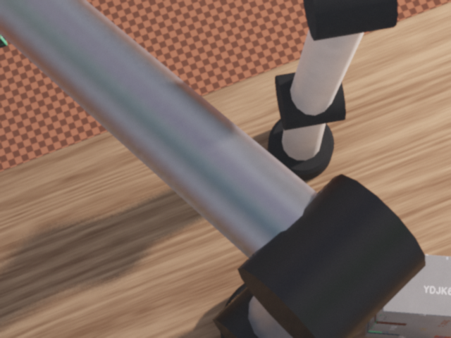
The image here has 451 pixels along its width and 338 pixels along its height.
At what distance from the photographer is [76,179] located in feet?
4.834

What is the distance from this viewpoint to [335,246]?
0.912 m

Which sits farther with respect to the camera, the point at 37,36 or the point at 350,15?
the point at 37,36

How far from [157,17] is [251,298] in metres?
1.356

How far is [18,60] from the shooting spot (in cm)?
252.2

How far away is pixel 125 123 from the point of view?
103.1 cm

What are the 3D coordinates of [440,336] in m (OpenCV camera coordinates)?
(0.233, 0.182, 1.383)

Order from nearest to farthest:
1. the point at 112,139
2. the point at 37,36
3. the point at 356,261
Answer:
the point at 356,261 → the point at 37,36 → the point at 112,139

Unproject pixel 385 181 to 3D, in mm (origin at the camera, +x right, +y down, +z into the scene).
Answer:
(184, 14, 1473)

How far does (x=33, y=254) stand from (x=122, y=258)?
0.333 feet

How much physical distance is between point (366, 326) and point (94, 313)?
0.302 meters

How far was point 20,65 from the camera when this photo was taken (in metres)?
2.519

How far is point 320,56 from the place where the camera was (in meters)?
1.067

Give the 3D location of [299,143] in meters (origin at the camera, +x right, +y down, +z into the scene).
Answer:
(0.080, -0.028, 1.381)

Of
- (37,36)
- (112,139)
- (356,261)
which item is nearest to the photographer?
(356,261)

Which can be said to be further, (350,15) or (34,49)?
(34,49)

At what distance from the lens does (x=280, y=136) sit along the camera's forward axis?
1.451m

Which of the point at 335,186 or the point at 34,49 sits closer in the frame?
the point at 335,186

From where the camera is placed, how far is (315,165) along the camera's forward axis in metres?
1.442

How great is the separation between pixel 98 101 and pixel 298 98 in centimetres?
26.1

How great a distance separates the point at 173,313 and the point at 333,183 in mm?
524

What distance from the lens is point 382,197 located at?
4.816 ft

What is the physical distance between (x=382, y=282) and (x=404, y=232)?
4.0 centimetres
